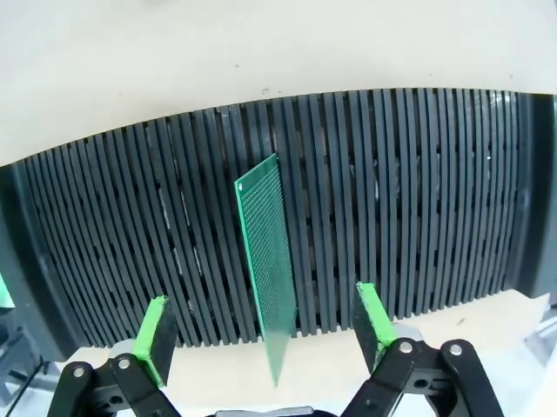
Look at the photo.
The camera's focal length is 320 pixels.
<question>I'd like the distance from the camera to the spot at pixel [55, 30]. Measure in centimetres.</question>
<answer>17.4 cm</answer>
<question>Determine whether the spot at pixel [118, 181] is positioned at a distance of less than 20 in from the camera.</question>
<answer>Yes</answer>
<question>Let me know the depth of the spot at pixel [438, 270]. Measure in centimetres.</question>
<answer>22.6 cm</answer>
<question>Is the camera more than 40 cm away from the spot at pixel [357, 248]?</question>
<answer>No</answer>
